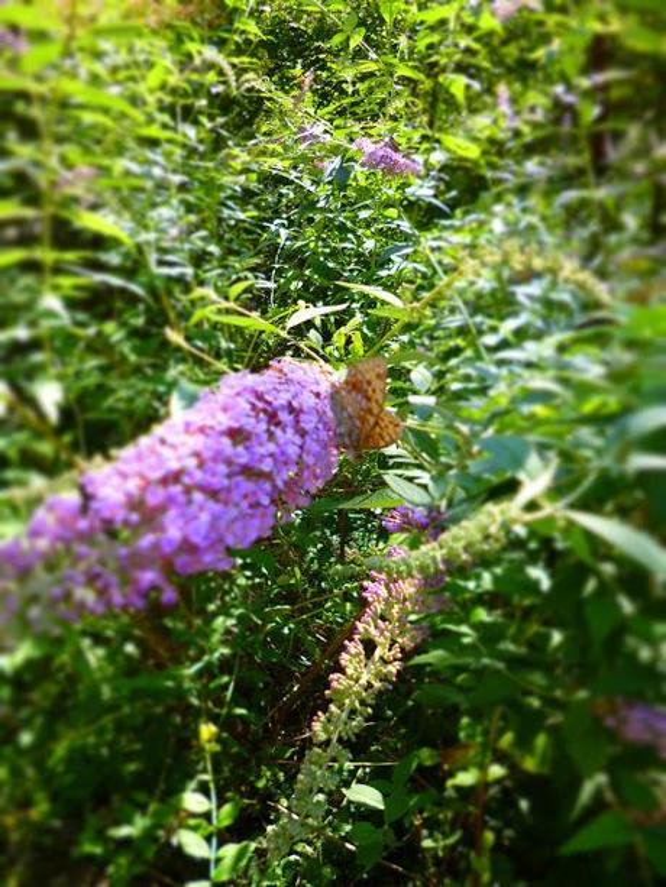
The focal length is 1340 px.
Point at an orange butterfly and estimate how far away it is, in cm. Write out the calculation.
Location: (364, 408)
Edge pixels: (362, 361), (367, 449)
Apparent span = √((367 - 362)² + (449 - 361)²) = 88 px
Actual span ≈ 4.6 cm
Depth = focal length · actual span / apparent span = 1340 · 4.6 / 88 = 70.0 cm
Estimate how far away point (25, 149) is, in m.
0.532
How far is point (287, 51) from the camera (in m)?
0.876
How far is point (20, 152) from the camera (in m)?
0.531
